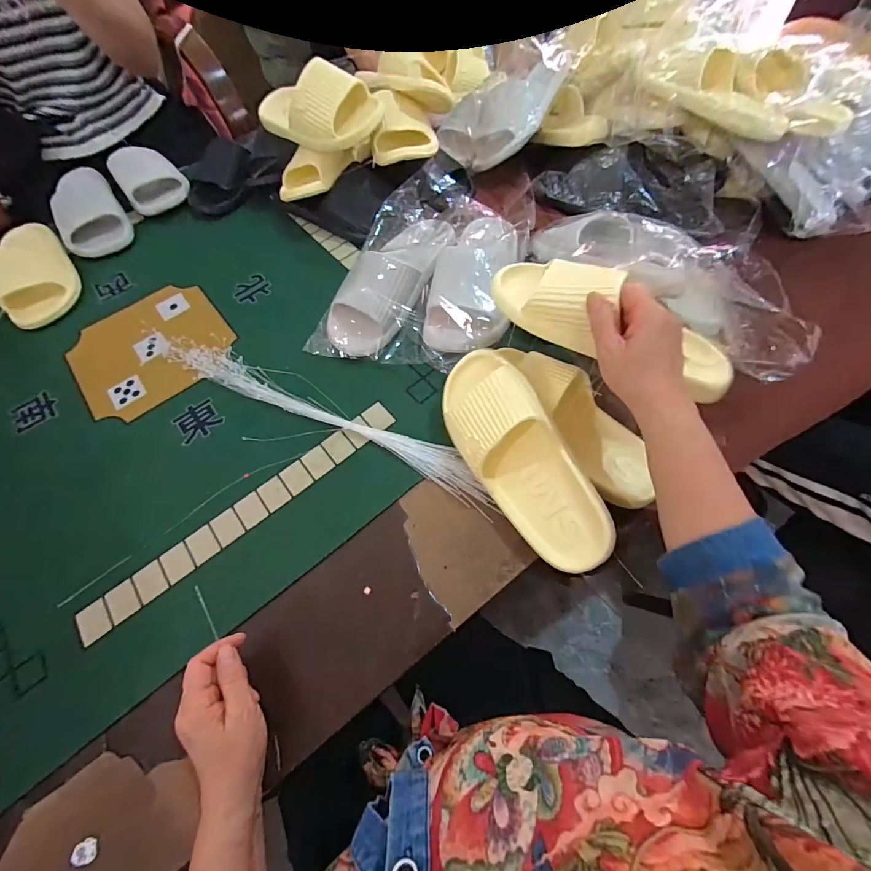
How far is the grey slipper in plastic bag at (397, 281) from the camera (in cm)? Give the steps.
Opposite edges: (425, 219), (345, 356)
Actual span across the view ≈ 22.9 cm
Span in pixels = sqrt((425 - 345)^2 + (356 - 219)^2) = 159 px
Focal length ≈ 390 px
Depth = focal length * actual span / span in pixels = 390 * 22.9 / 159 = 56.2 cm
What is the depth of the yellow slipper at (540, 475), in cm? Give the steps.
Opposite edges: (459, 360), (591, 570)
Actual span across the view ≈ 25.0 cm
Span in pixels = sqrt((591 - 459)^2 + (570 - 360)^2) = 248 px
Depth = focal length * actual span / span in pixels = 390 * 25.0 / 248 = 39.3 cm
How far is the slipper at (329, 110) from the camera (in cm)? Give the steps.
Opposite edges: (275, 90), (368, 142)
Actual span across the view ≈ 16.0 cm
Span in pixels = sqrt((368 - 275)^2 + (142 - 90)^2) = 107 px
Depth = focal length * actual span / span in pixels = 390 * 16.0 / 107 = 58.3 cm
